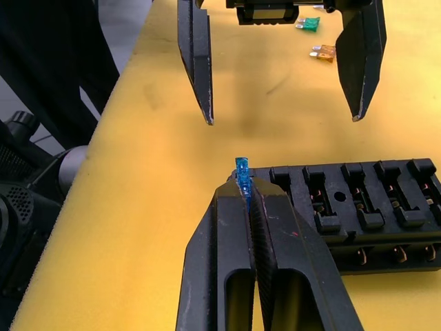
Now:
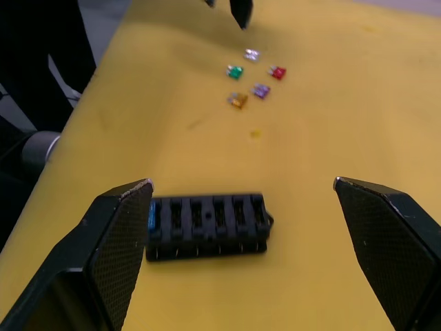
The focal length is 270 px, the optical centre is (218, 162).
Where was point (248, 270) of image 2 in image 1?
[419, 292]
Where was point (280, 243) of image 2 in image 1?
out of view
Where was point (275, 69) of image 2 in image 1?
hidden
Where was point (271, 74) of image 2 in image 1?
hidden
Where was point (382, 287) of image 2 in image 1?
on the gripper
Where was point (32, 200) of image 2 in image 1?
[63, 213]
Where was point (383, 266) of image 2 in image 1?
on the gripper
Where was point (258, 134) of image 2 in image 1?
hidden
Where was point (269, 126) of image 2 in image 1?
hidden
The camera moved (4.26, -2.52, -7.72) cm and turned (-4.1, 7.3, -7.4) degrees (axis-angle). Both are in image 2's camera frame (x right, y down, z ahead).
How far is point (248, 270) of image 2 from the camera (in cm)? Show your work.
Match in image 1: (419, 292)
Lens distortion: too large to triangulate
Depth ≈ 20.8 cm
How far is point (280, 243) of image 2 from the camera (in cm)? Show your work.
Match in image 1: out of view, so can't triangulate
Depth ≈ 22.2 cm
